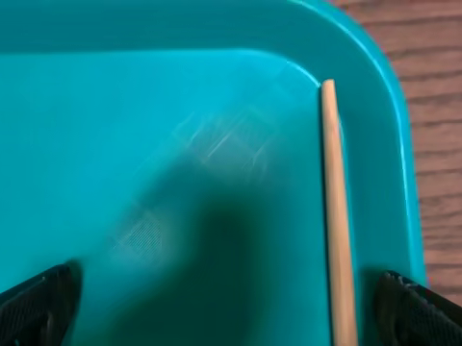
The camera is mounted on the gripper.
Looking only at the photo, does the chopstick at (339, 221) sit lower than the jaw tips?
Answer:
No
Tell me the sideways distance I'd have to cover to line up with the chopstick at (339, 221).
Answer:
Right by 4 cm
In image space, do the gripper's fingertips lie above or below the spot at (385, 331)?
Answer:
Above
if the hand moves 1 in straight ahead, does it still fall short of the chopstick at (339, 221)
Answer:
No
